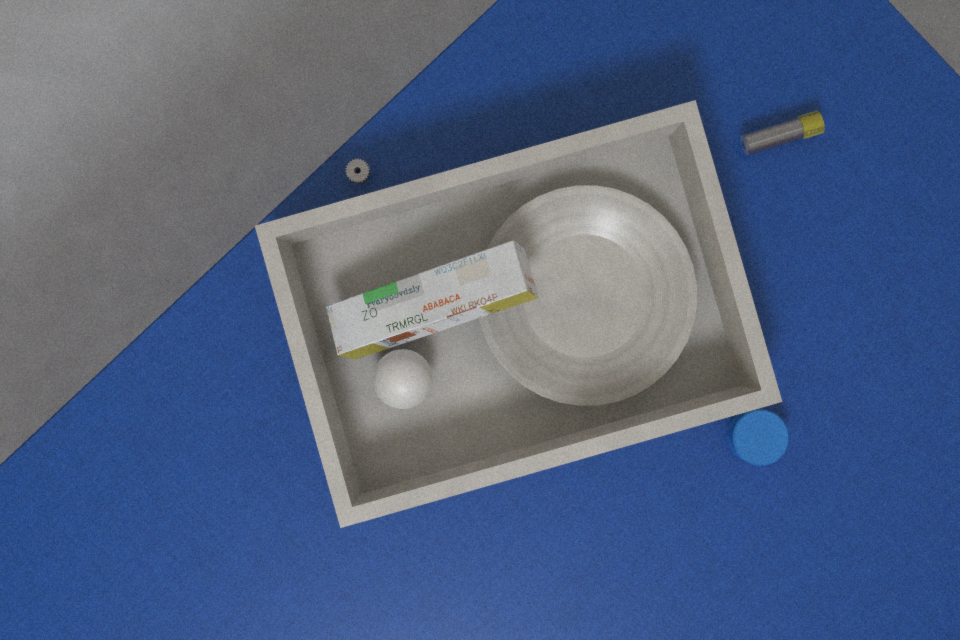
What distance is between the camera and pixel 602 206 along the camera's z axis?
3.095ft

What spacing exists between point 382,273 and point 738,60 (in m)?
0.373

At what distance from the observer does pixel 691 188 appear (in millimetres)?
929

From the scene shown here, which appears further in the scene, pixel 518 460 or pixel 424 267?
pixel 424 267

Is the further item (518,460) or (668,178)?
(668,178)

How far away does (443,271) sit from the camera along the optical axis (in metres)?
0.893

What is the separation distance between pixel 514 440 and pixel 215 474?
27.0 cm

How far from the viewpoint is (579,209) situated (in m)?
0.945

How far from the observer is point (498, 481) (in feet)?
2.901

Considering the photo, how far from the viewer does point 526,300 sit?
2.961 feet

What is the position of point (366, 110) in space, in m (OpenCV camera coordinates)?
(-0.173, -0.319, 1.632)

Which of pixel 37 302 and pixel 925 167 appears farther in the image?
pixel 37 302

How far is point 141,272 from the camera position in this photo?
162.9cm

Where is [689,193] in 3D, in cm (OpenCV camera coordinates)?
(18.4, -11.1, 94.1)

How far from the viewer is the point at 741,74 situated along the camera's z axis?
0.963 metres

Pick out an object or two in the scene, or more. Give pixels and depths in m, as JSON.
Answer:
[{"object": "box", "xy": [432, 301], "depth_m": 0.892}, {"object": "gear", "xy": [361, 175], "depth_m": 0.949}]

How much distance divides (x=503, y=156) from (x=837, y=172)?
0.311 m

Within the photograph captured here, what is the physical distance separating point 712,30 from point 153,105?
0.976m
